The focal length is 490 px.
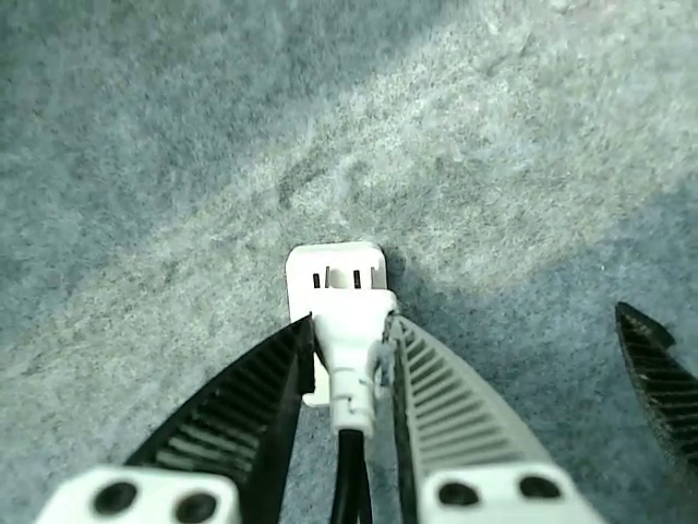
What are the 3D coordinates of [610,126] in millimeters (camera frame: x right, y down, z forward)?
(76, -40, 144)

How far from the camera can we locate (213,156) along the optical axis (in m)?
0.154

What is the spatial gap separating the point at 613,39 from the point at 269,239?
11.6 cm

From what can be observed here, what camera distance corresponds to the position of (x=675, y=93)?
0.462ft

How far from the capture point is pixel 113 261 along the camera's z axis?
16.4cm

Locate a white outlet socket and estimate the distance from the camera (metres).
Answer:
(335, 272), 0.152 metres

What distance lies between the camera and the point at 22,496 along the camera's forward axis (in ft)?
0.619

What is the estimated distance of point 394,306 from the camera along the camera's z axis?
133 millimetres

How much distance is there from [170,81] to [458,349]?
125 millimetres

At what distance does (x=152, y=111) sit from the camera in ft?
0.501

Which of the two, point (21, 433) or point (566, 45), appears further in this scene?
point (21, 433)

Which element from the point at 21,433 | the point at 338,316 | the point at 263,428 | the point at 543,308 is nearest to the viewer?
the point at 263,428

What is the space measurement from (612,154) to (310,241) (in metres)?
0.095

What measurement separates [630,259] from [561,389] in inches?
1.89

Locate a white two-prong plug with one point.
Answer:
[351, 354]

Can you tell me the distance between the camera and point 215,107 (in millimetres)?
151

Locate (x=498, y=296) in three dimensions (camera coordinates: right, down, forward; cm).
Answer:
(4.8, 1.1, 15.9)

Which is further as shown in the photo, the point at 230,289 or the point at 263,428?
the point at 230,289

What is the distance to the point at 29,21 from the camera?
0.490 feet
